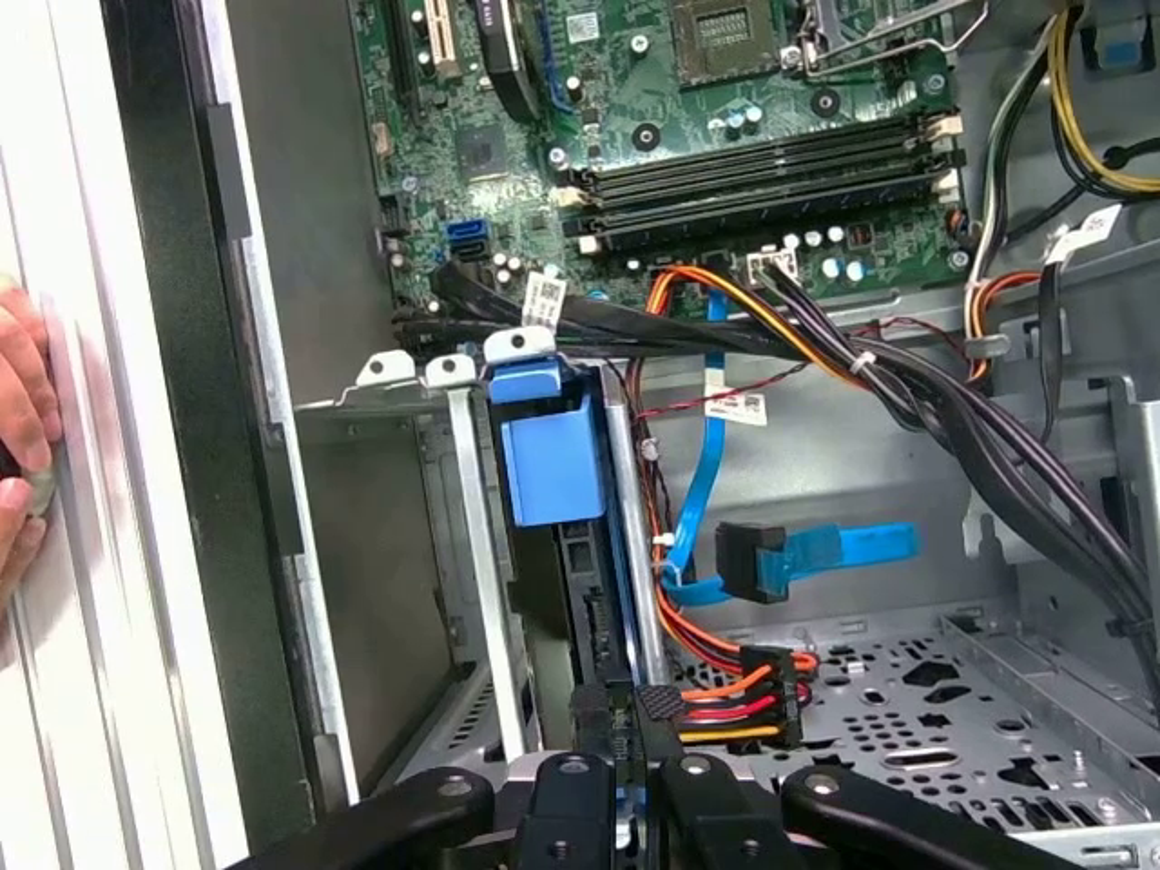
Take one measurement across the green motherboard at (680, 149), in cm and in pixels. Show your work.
Actual size ≈ 24.1 cm
Opposite edges: (373, 155), (954, 145)
Apparent size = √((954 − 373)² + (155 − 145)²) = 581 px
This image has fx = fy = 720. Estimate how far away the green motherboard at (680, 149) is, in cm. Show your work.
Depth = focal length × actual size / apparent size = 720 × 24.1 / 581 = 29.9 cm
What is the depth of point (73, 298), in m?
0.358
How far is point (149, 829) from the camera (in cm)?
36.8
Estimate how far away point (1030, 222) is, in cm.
29.4
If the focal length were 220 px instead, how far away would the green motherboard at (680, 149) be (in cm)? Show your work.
Depth = focal length × actual size / apparent size = 220 × 24.1 / 581 = 9.1 cm
